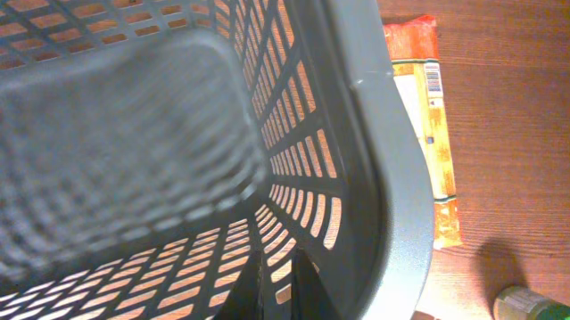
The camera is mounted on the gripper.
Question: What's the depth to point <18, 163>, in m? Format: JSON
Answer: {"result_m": 0.322}

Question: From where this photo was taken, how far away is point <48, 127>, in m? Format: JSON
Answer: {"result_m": 0.327}

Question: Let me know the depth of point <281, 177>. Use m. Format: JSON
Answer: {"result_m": 0.289}

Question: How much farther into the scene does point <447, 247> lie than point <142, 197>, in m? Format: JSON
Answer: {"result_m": 0.063}

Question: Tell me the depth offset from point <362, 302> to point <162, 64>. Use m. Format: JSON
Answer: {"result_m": 0.240}

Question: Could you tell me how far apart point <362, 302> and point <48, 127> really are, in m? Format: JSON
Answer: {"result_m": 0.384}

